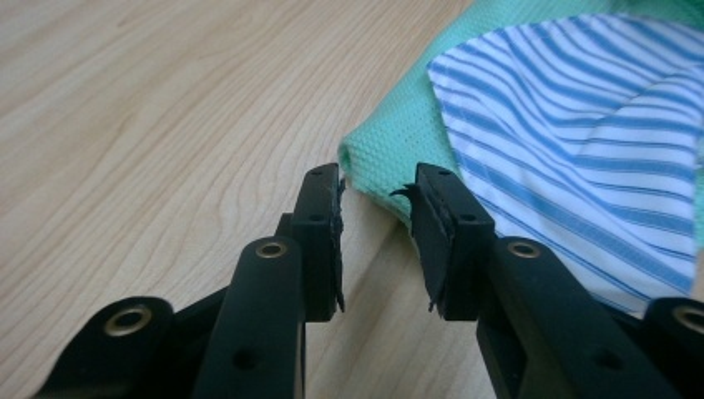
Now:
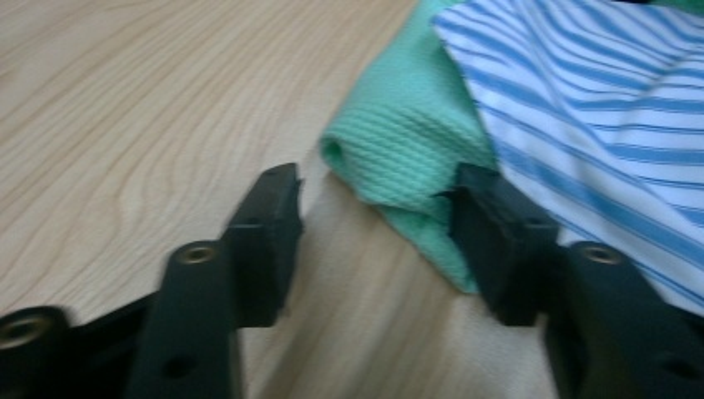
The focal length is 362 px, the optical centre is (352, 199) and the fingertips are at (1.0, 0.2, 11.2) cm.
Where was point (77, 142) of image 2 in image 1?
[185, 165]
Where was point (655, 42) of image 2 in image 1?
[655, 61]
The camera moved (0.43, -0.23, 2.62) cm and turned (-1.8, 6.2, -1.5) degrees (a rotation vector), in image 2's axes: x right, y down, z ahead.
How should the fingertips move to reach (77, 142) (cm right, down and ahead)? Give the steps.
Match in image 1: (185, 165)
Lens distortion: small
With the camera's turn undone = (185, 165) rotated by (1.8, -6.2, 1.5) degrees = (135, 146)
Parallax in x = 135 − 77 = 58 px
Pixels from centre = 135 − 352 = -217 px
Depth = (focal length × move right − pixels from centre × move ahead) ÷ parallax = (362 × 0.43 − (-217) × 2.62) ÷ 58 = (155.66 − (-568.54)) ÷ 58 = 724.2 ÷ 58 = 12.5 cm
Right of the camera = (x − centre x) × depth ÷ focal length = (77 − 352) × 12.5 ÷ 362 = -9.5 cm
Down from the camera = (y − centre y) × depth ÷ focal length = (142 − 199) × 12.5 ÷ 362 = -2.0 cm
From the fingertips = (right, down, depth) − fingertips = (-9.5, -2.0, 12.5) − (1.0, 0.2, 11.2) = (-10.5, -2.2, 1.3) cm
Is that point where the fingertips would close? no
